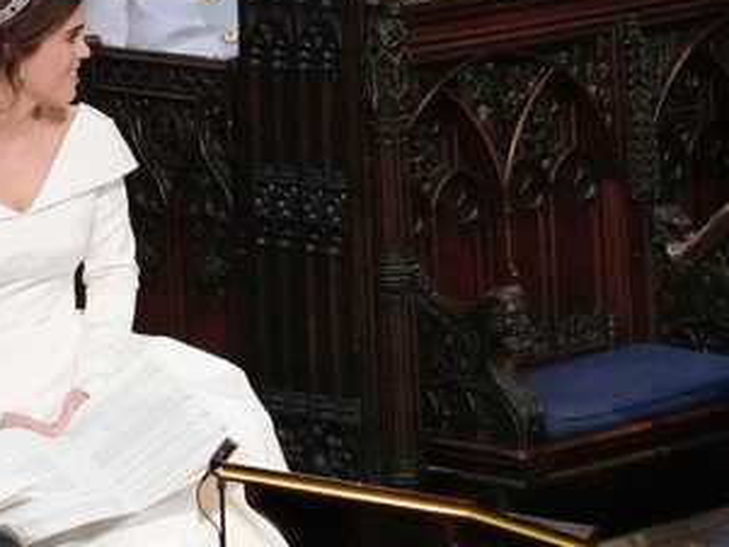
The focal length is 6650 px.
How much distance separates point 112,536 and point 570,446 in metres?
1.91

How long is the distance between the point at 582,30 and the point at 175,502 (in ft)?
9.17

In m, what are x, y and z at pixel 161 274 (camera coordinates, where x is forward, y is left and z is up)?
(13.60, 0.42, 0.00)

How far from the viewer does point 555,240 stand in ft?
45.0

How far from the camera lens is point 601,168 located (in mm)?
13788

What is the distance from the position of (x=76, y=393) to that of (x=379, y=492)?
311cm

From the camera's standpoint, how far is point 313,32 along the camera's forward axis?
507 inches

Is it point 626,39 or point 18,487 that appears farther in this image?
point 626,39

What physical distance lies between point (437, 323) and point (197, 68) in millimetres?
882

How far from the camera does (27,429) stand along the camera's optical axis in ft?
36.0

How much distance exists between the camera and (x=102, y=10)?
47.2 ft

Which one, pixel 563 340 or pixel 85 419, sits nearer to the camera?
pixel 85 419

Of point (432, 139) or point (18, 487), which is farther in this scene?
point (432, 139)

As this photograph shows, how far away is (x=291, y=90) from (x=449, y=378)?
0.69 metres

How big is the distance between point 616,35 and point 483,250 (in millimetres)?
556

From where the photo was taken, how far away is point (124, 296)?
450 inches

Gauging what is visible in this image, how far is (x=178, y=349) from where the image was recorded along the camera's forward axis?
38.2 ft

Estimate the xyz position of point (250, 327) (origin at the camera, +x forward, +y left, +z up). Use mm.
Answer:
(13215, 226, -108)

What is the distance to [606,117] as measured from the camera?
13.7m

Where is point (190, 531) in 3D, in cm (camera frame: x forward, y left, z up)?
(1094, 29, -42)

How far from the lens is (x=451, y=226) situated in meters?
13.3
